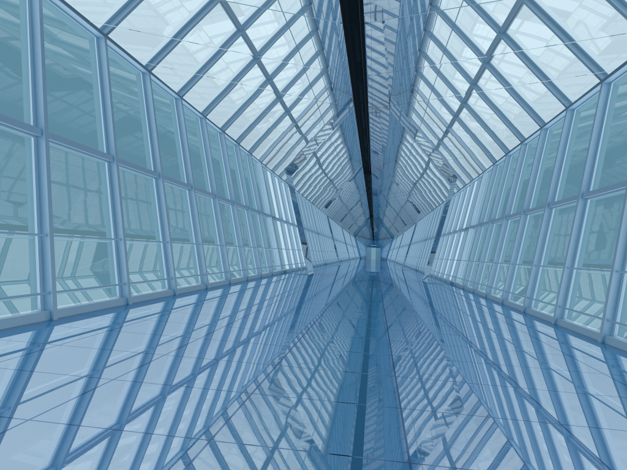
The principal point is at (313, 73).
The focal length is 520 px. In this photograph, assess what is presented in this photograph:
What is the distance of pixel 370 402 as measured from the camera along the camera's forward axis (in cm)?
353

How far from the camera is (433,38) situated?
22.8 feet

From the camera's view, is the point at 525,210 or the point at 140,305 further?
the point at 525,210

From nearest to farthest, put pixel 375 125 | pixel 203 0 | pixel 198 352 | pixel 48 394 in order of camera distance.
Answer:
1. pixel 48 394
2. pixel 198 352
3. pixel 203 0
4. pixel 375 125

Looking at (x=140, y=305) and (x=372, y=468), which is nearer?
(x=372, y=468)

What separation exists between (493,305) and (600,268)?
1607cm

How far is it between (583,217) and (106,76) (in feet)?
29.5

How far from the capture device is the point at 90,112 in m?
38.0

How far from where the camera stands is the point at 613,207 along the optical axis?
88.4 ft

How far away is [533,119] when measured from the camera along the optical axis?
1276 cm

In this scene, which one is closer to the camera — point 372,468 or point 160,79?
point 372,468

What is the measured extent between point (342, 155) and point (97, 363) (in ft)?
38.2

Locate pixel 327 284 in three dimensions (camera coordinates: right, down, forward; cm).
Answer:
(44, 649, 1596)

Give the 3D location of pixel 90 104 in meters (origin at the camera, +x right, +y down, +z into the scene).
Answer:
(-16.48, 2.33, 38.39)

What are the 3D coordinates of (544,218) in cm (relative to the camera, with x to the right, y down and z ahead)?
(509, 320, 1141)

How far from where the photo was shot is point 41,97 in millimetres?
7067

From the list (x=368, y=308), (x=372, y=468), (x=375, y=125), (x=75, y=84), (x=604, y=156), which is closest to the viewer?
(x=372, y=468)

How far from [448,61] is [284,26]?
2722mm

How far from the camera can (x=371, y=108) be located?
9.83 metres

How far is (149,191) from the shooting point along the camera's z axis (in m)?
31.0

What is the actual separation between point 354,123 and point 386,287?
7.55m

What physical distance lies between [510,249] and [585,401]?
2413cm

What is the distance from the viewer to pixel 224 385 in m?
3.73
